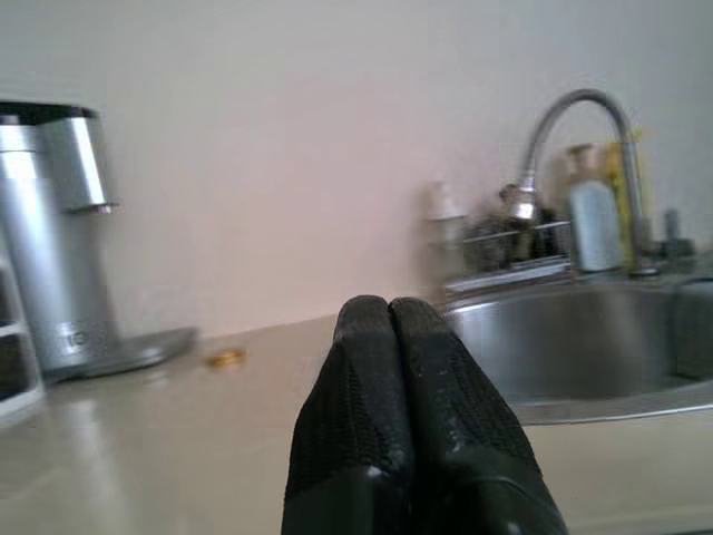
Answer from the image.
Question: From the viewpoint of this shot, is the silver appliance @ (x=56, y=223) under 1 meter away? Return a boolean.
Answer: True

Question: For this image, determine the depth of the surface at (x=513, y=239). Measure in m.
Answer: Looking through the camera, the surface at (x=513, y=239) is about 0.647 meters away.

Question: How far into the scene is the surface at (x=16, y=343), counting from the camera (m)?
Answer: The surface at (x=16, y=343) sits 0.534 meters from the camera.

Question: Tell me the distance from the camera to the surface at (x=39, y=288). Measure in m.
Answer: In this image, the depth of the surface at (x=39, y=288) is roughly 0.587 meters.

Question: How far does the silver appliance @ (x=56, y=223) sit from the surface at (x=16, y=343) (m)?
Answer: The Euclidean distance from the surface at (x=16, y=343) to the silver appliance @ (x=56, y=223) measures 0.166 meters.

Question: Which is closer to where the photo was taken from, the surface at (x=362, y=318) or the surface at (x=569, y=272)?
Answer: Of the surface at (x=362, y=318) and the surface at (x=569, y=272), nearest the camera position is the surface at (x=362, y=318).

